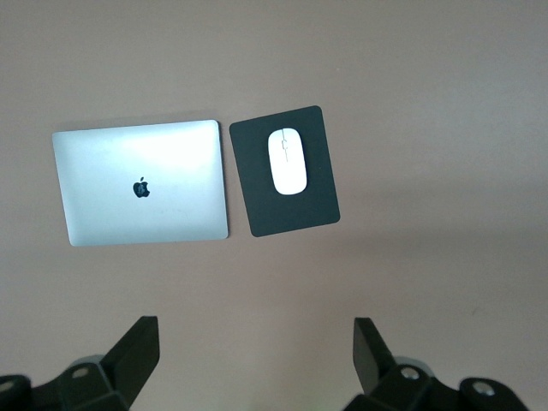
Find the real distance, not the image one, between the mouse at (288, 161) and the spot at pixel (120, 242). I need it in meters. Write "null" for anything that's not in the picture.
0.347 m
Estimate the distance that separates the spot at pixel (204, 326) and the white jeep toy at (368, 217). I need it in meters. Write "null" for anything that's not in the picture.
null
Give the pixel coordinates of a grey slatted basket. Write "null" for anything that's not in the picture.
null
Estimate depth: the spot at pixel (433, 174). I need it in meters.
0.579 m
